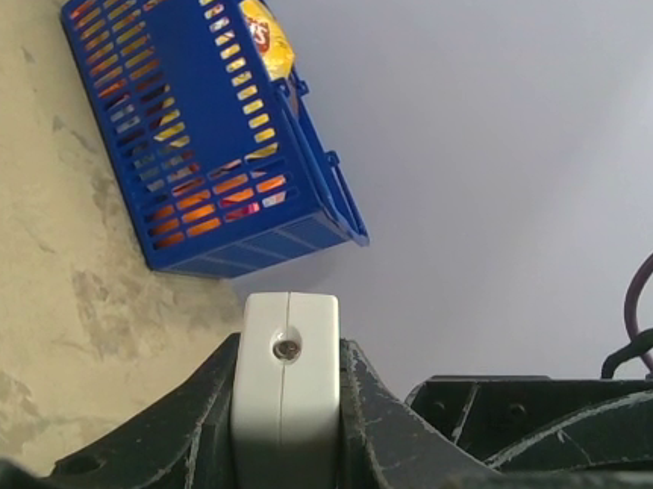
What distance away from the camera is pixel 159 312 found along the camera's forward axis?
0.60 metres

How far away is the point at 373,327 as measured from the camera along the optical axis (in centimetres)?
83.9

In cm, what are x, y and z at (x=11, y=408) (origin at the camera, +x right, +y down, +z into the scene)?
(-19.3, 10.0, 35.8)

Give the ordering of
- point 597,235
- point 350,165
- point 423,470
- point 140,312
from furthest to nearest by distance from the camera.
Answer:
point 350,165 → point 597,235 → point 140,312 → point 423,470

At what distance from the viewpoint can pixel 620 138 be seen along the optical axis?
31.09 inches

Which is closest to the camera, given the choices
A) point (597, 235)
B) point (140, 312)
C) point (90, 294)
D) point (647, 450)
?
point (647, 450)

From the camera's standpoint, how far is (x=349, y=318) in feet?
2.78

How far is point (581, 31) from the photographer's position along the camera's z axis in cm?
82.5

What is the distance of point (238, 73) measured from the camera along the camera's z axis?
593 millimetres

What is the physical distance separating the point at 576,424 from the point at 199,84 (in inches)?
20.42

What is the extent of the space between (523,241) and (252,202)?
40.8cm

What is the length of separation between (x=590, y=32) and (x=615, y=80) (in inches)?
3.13

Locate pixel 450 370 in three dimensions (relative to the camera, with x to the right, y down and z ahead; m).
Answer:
(0.170, 0.172, 0.805)

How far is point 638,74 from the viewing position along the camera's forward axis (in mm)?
796

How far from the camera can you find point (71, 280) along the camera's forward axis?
1.558 ft

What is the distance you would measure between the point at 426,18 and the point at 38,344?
719 millimetres

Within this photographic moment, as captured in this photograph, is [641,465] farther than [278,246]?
No

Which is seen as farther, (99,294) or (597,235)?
(597,235)

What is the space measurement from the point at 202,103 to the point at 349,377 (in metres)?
0.54

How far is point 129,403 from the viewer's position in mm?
481

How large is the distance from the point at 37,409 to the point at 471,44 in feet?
2.44

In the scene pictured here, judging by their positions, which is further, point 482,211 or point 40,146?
point 482,211

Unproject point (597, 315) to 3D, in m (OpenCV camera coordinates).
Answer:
(0.354, 0.093, 0.766)
